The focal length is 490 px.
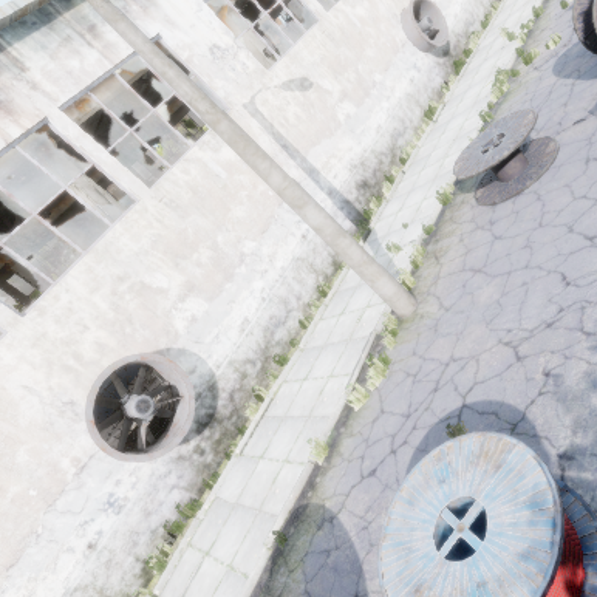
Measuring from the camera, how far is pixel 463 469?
5.26 m

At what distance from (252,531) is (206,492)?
279 cm

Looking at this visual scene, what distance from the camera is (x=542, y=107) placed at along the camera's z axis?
11.9m

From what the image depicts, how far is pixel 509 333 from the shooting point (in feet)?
24.3

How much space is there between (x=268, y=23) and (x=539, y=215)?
100ft

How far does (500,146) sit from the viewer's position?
1002 cm

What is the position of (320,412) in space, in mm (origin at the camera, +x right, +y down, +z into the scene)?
(498, 2291, 10162)

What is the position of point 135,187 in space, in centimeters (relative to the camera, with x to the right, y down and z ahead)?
(-389, -270, 1222)

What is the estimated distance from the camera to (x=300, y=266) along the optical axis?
565 inches

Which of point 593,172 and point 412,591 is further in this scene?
point 593,172

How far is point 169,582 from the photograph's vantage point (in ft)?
33.6

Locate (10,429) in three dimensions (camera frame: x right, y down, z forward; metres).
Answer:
(-5.46, 2.47, 10.07)

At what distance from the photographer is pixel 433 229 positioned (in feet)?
38.7

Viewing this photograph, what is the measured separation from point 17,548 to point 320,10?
1730cm

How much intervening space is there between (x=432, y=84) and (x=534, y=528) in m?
19.0

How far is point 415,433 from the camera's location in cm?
756

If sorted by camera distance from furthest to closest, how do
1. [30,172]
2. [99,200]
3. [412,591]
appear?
[30,172] > [99,200] > [412,591]

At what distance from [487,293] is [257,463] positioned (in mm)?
5940

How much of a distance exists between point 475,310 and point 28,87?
35.2ft

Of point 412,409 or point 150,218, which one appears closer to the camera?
point 412,409

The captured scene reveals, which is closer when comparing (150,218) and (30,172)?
(150,218)

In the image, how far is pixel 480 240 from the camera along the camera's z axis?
9871 mm

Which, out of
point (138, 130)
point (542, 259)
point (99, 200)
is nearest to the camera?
point (542, 259)
